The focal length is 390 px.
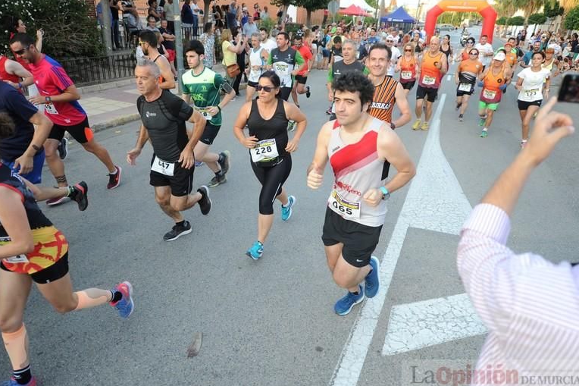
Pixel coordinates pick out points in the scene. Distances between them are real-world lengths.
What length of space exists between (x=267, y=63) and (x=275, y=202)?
5777 mm

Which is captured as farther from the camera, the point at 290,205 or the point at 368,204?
the point at 290,205

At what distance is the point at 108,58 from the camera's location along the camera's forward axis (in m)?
11.5

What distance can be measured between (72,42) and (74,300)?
10638mm

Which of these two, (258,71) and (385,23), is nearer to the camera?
(258,71)

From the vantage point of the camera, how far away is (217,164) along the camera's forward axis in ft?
18.5

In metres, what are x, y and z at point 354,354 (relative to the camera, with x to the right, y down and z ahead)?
(0.46, 1.13, 2.75)

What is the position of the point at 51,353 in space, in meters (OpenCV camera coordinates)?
(-1.65, 1.12, 2.71)

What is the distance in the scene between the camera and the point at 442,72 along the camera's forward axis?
9079 mm

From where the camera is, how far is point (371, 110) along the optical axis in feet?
16.4

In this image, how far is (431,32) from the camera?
24667 millimetres

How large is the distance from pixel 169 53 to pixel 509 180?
13623 millimetres

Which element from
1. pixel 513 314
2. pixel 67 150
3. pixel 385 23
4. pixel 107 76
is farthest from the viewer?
pixel 385 23

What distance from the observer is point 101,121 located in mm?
8123

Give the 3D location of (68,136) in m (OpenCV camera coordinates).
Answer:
(-4.14, -1.05, 7.34)

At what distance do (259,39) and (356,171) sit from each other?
8.85 m

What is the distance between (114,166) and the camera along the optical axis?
5461 mm

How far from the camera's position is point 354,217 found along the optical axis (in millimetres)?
2812

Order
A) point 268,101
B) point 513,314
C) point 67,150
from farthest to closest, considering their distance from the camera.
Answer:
1. point 67,150
2. point 268,101
3. point 513,314

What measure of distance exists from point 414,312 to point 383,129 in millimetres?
1549

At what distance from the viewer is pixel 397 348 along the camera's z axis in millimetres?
2805

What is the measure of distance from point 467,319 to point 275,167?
86.4 inches

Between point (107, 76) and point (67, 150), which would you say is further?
point (107, 76)
